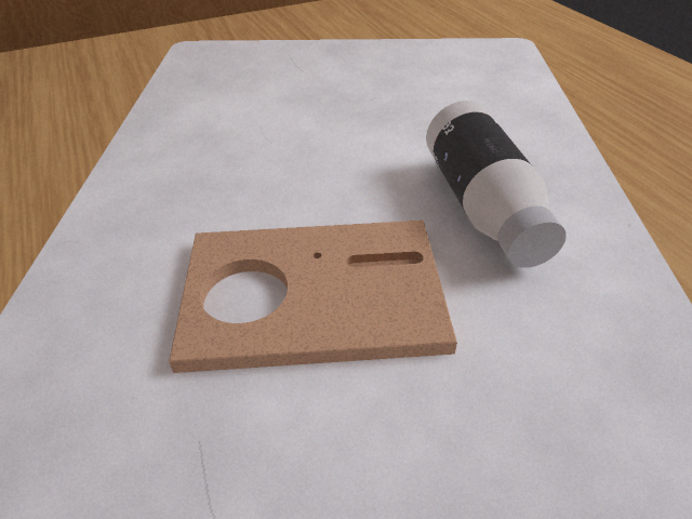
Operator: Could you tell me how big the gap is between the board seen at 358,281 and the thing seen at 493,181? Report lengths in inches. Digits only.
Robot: 0.9
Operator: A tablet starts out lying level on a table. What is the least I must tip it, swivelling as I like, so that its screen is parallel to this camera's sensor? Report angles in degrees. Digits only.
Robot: 46
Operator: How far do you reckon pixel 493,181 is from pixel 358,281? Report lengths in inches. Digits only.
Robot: 3.4
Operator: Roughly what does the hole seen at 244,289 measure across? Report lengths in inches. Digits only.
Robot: 1.7
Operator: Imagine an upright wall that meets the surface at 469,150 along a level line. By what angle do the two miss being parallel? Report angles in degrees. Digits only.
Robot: 52
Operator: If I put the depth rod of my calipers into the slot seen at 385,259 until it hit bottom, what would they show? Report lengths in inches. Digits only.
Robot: 0.2
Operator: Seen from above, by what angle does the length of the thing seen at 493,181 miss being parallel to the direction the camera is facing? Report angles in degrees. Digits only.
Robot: 11
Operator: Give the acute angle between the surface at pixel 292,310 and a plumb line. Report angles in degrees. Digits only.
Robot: 90
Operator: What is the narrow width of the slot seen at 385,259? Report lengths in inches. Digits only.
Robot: 0.4
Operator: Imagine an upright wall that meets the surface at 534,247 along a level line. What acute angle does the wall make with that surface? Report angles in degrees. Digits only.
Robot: 0
